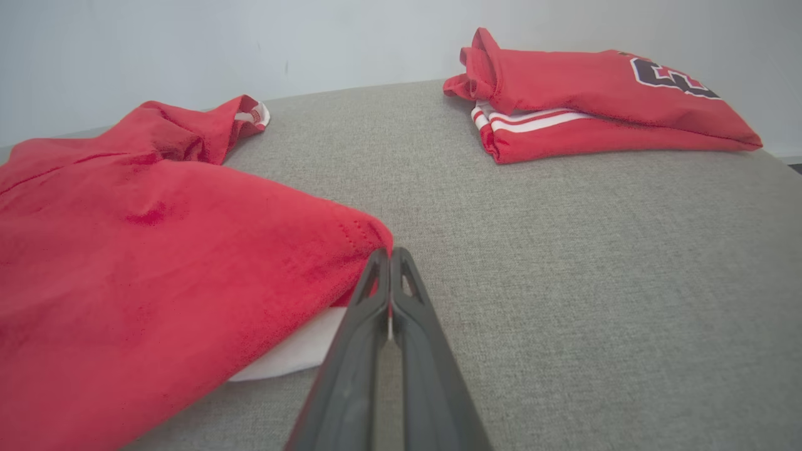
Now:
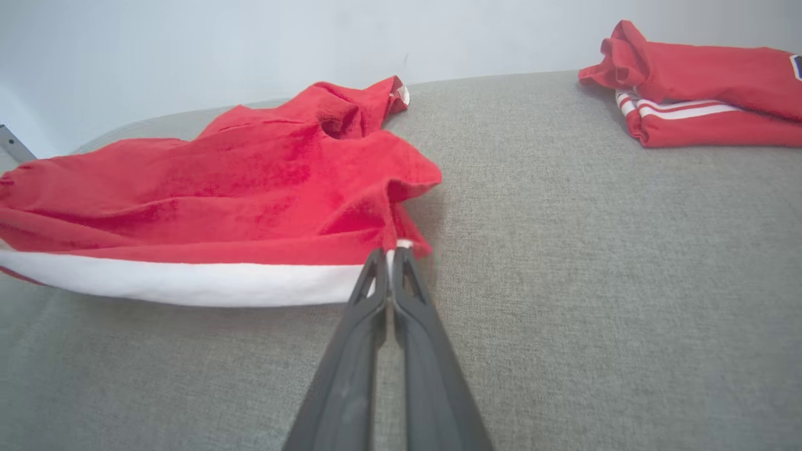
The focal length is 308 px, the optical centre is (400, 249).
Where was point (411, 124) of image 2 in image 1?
[263, 149]
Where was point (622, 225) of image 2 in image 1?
[467, 260]
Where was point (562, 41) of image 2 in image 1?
[441, 48]
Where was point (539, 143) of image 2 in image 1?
[395, 167]
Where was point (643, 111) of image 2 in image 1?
[494, 126]
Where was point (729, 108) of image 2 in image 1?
[577, 115]
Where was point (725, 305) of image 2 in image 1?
[566, 350]
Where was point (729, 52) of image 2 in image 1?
[578, 56]
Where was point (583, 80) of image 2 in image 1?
[446, 91]
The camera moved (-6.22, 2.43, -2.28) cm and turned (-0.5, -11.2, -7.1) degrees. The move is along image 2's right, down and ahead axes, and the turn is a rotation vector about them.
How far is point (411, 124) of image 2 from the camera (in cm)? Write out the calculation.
Same point in image 1: (263, 149)
Lens distortion: small
With the camera's turn undone = (263, 149) rotated by (0.5, 11.2, 7.1) degrees = (342, 140)
Parallax in x = 342 - 411 = -69 px
Pixels from centre = 342 - 400 = -58 px
Depth = (focal length · move right - pixels from centre · move ahead) / parallax = (308 · (-6.22) - (-58) · (-2.28)) / (-69) = (-1915.76 - 132.24) / (-69) = -2048 / (-69) = 29.7 cm
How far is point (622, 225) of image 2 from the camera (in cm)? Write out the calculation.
Same point in image 1: (467, 260)
Lens distortion: small
With the camera's turn undone = (467, 260) rotated by (0.5, 11.2, 7.1) degrees = (532, 271)
Parallax in x = 532 - 622 = -90 px
Pixels from centre = 532 - 400 = 132 px
Depth = (focal length · move right - pixels from centre · move ahead) / parallax = (308 · (-6.22) - 132 · (-2.28)) / (-90) = (-1915.76 - (-300.96)) / (-90) = -1614.8 / (-90) = 17.9 cm
